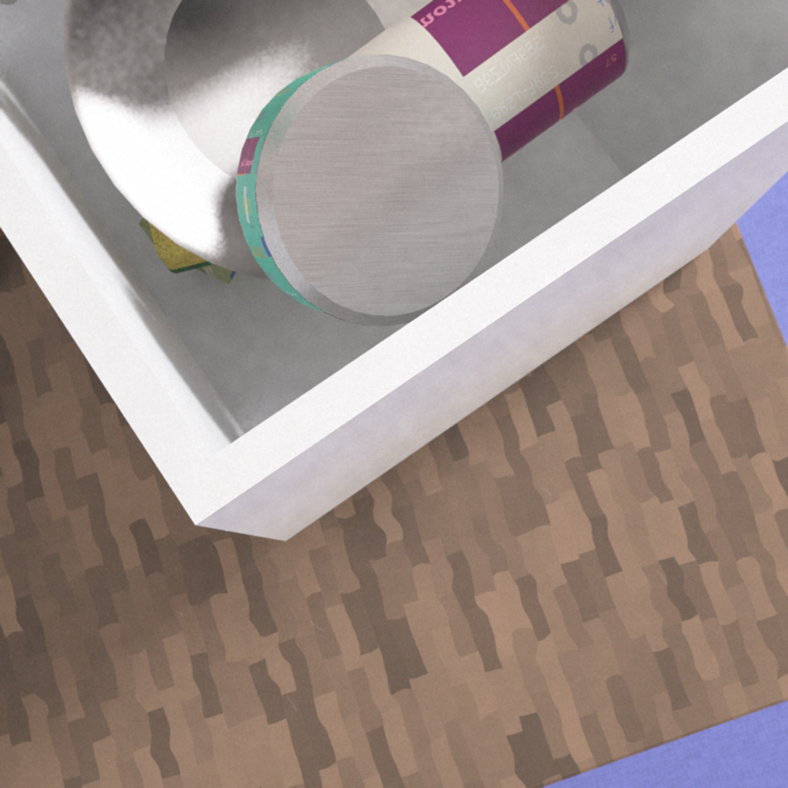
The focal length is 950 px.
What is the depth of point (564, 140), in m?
0.496
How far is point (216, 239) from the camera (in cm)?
37.5
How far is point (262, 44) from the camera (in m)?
0.393
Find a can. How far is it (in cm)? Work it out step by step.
Position in the image: (370, 189)
Endpoints: (258, 264), (482, 113)
Span in pixels = sqrt((482 - 258)^2 + (264 - 113)^2) = 270 px
Physical span ≈ 8.7 cm
Depth = focal length * physical span / span in pixels = 950 * 8.7 / 270 = 30.6 cm
